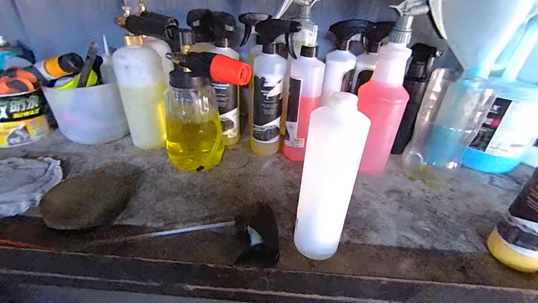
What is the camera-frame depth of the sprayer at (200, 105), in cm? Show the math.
Edge pixels: (207, 52), (207, 169)
Physical size across the line of sight ≈ 20.1 cm
Apparent size = 169 − 52 = 117 px
Focal length ≈ 270 px
Depth = focal length × physical size ÷ apparent size = 270 × 20.1 ÷ 117 = 46.4 cm
